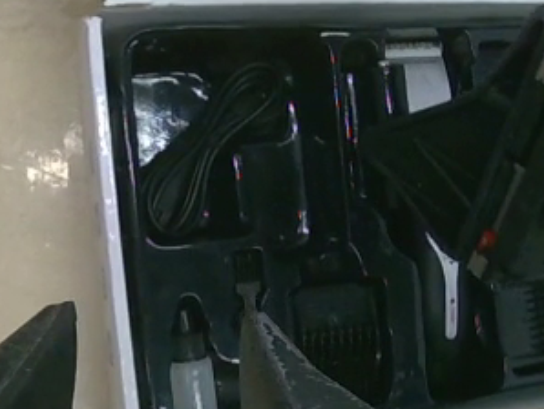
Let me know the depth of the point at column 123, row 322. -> About 297 millimeters.
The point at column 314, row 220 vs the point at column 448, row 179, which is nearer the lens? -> The point at column 448, row 179.
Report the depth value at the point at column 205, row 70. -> About 352 millimeters.
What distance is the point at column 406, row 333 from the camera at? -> About 356 millimeters.
